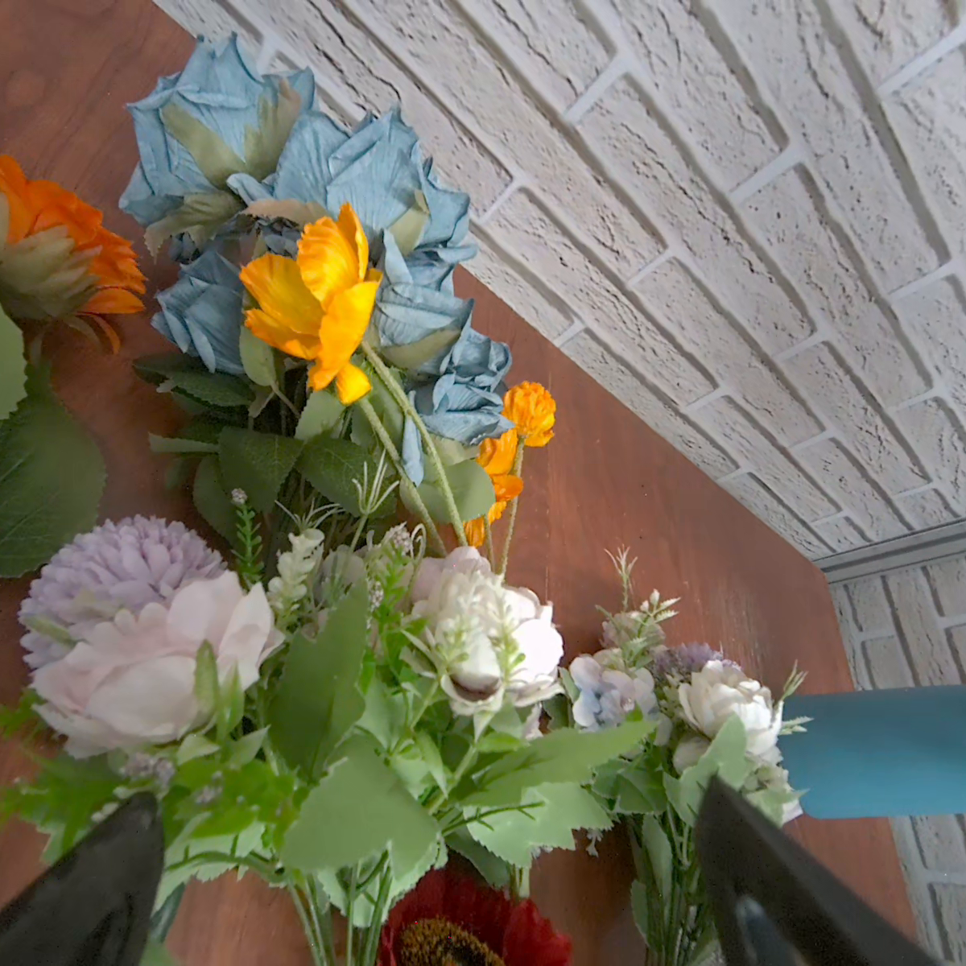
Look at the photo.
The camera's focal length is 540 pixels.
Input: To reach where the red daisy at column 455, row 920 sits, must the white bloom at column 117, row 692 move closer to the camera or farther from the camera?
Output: farther
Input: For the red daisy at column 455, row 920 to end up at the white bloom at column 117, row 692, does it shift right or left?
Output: left
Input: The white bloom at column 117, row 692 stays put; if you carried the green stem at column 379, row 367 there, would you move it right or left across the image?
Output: left
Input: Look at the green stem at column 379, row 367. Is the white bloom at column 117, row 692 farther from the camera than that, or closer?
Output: closer
